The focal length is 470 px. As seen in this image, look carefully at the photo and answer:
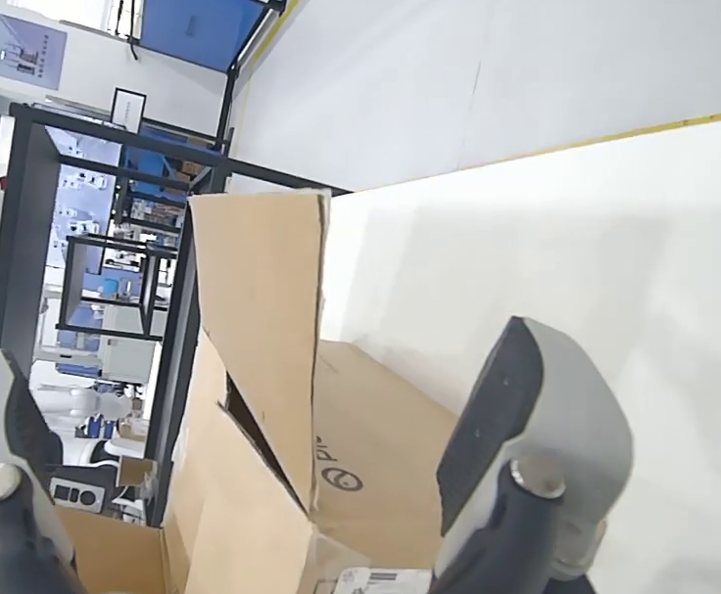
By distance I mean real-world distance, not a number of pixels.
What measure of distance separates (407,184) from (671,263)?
25.6cm

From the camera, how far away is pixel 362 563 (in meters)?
0.175

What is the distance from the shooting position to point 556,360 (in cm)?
8.6

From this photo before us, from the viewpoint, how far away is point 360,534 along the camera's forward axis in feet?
0.595

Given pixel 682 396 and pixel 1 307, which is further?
pixel 1 307

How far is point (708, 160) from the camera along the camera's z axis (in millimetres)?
228

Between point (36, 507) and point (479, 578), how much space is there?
6.6 cm

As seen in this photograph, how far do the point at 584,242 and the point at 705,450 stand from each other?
11.5 centimetres

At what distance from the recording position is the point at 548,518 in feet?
0.231

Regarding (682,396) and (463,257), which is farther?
(463,257)

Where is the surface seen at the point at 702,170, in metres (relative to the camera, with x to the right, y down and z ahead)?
(0.151, -0.055, 0.229)

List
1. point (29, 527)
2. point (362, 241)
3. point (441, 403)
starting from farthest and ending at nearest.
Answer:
1. point (362, 241)
2. point (441, 403)
3. point (29, 527)

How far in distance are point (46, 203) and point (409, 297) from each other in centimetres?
83.7

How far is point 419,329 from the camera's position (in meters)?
0.401

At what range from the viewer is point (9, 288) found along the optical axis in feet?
2.309

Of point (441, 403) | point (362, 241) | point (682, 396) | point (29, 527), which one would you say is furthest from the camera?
point (362, 241)

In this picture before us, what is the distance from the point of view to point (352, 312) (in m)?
0.519

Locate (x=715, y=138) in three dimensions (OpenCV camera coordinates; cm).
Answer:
(15.5, -6.9, 22.7)

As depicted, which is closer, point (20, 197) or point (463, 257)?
point (463, 257)

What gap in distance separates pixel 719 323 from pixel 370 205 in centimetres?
35.3

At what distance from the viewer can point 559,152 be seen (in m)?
0.305

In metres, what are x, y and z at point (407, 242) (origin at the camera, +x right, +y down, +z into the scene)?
(0.040, -0.045, 0.442)

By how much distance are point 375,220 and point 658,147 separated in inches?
11.19
